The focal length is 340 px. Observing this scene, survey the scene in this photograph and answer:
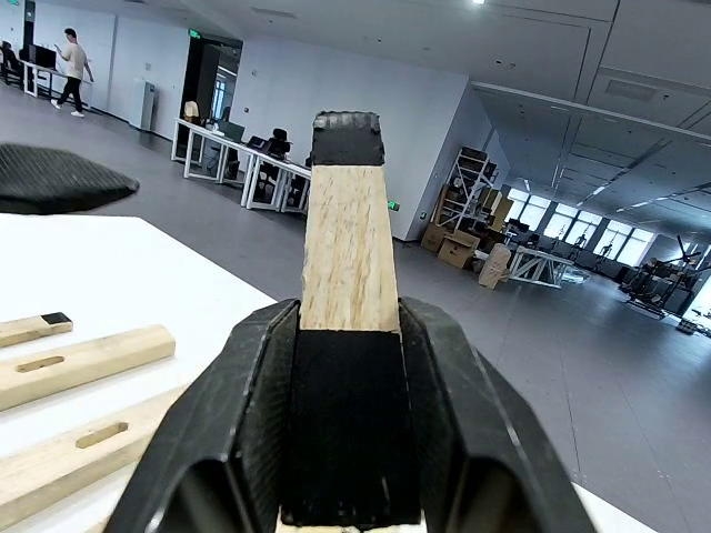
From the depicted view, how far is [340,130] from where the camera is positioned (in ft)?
0.44

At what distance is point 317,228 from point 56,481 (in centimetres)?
23.2

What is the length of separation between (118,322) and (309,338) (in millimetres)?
386

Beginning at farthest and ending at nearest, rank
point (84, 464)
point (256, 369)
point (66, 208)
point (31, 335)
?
point (31, 335), point (84, 464), point (66, 208), point (256, 369)

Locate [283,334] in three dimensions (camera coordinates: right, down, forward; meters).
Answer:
(-0.016, 0.011, 0.079)

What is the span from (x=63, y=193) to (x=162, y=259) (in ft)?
1.65

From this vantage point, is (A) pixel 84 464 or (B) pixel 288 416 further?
(A) pixel 84 464

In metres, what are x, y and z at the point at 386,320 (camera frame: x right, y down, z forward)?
(0.009, 0.009, 0.092)

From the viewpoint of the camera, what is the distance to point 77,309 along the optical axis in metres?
0.38

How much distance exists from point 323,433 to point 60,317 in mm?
387

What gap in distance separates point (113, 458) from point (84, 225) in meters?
0.51

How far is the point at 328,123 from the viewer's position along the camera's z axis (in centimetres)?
13.7

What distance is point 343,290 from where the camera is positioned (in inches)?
3.80

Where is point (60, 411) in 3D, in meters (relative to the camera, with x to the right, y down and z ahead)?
(-0.227, 0.097, 0.261)

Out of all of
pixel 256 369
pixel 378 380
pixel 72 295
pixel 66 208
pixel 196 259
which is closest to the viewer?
pixel 256 369

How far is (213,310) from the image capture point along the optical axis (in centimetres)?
46.9

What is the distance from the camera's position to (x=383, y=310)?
9.3 cm

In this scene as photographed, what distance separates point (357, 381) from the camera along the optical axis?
3.25 inches

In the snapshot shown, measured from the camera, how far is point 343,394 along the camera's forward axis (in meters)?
0.08

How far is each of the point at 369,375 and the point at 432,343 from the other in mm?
22

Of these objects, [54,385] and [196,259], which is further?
[196,259]

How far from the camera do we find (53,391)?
0.27 metres

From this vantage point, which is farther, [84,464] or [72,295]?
[72,295]
